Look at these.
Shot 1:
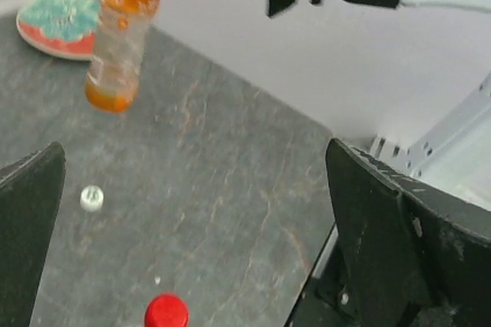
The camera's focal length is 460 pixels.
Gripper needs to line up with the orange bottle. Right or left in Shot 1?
Left
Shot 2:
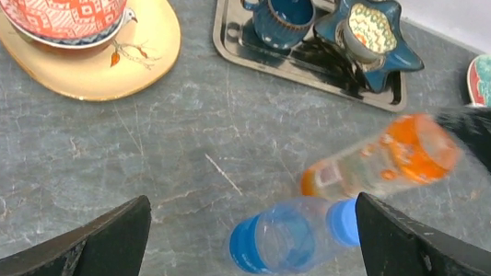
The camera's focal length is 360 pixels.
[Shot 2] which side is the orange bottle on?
Right
